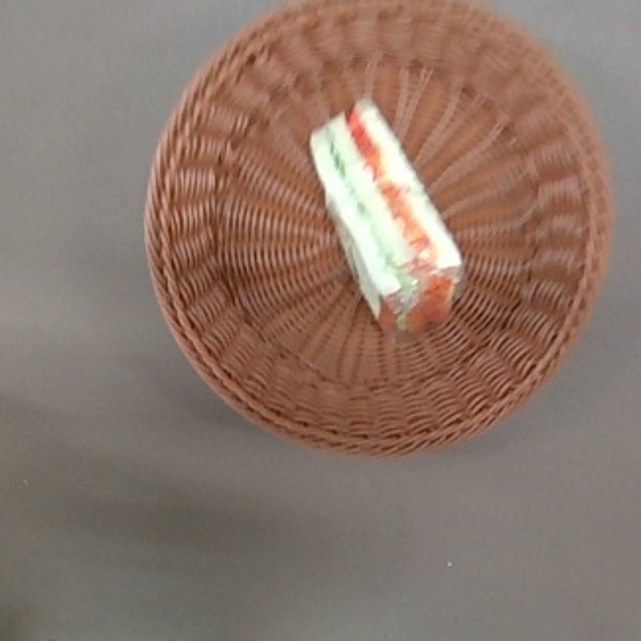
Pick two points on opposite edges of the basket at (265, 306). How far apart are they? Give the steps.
True span: about 29.1 cm
Edges: (146, 219), (610, 219)
Span in pixels = 610 - 146 = 464 px
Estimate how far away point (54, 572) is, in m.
0.646
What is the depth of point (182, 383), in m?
0.583
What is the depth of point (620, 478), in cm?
59.9
